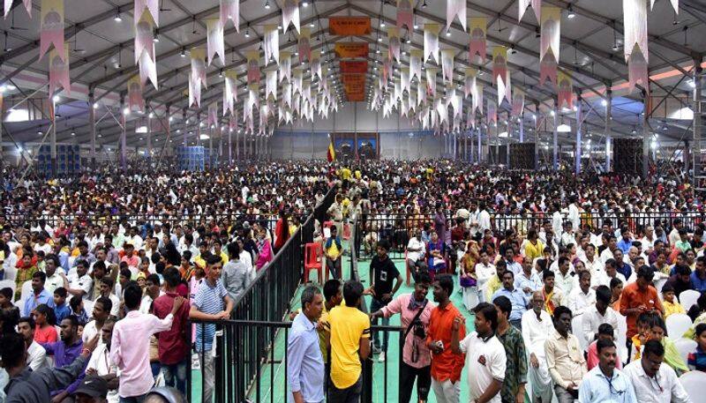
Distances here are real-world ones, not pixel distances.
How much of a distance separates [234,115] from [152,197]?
1955cm

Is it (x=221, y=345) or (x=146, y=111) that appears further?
(x=146, y=111)

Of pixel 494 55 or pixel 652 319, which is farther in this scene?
pixel 494 55

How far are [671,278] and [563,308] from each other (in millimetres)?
3386

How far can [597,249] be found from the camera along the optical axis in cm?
1155

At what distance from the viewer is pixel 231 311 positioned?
5.89 meters

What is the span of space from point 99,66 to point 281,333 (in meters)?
25.5

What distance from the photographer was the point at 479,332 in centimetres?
505

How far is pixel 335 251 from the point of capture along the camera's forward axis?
11.2 metres

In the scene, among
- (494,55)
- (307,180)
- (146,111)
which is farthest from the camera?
(146,111)

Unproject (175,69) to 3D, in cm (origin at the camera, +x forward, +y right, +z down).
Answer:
(3541, -995, -741)

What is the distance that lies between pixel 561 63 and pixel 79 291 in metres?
29.4

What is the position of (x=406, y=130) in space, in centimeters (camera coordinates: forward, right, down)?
(7881, 665, -879)

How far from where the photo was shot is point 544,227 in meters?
13.7

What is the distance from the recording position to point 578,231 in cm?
1300

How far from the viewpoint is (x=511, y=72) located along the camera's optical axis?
3928 centimetres

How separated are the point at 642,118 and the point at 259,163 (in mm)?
35168

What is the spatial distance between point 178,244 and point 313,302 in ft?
30.3

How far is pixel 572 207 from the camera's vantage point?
1564 cm

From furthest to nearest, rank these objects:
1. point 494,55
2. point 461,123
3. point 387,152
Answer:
point 387,152 > point 461,123 > point 494,55

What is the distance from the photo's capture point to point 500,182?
28.4m

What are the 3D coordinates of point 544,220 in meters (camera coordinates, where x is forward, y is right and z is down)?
(16.12, 4.87, 0.49)

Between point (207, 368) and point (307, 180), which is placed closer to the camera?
point (207, 368)
